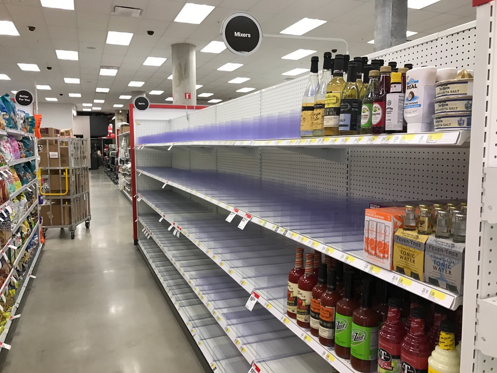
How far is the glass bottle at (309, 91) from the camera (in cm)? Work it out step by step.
Edge pixels: (315, 56), (304, 137)
Physical size ~ 33.9 cm
Apparent size = sqrt((315 - 304)**2 + (137 - 56)**2) = 82 px
Focal length ~ 380 px
Depth = focal length * physical size / apparent size = 380 * 33.9 / 82 = 157.1 cm
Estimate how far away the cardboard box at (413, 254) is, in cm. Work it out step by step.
Edge pixels: (414, 230), (414, 279)
Physical size ~ 13.6 cm
Apparent size = 279 - 230 = 49 px
Depth = focal length * physical size / apparent size = 380 * 13.6 / 49 = 105.5 cm
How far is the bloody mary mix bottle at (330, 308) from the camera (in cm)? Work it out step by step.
Edge pixels: (333, 268), (324, 345)
Physical size ~ 29.6 cm
Apparent size = sqrt((333 - 324)**2 + (345 - 268)**2) = 78 px
Depth = focal length * physical size / apparent size = 380 * 29.6 / 78 = 144.2 cm
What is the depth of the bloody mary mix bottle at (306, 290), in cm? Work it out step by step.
Edge pixels: (312, 253), (299, 326)
Physical size ~ 32.1 cm
Apparent size = sqrt((312 - 299)**2 + (326 - 253)**2) = 74 px
Depth = focal length * physical size / apparent size = 380 * 32.1 / 74 = 164.8 cm
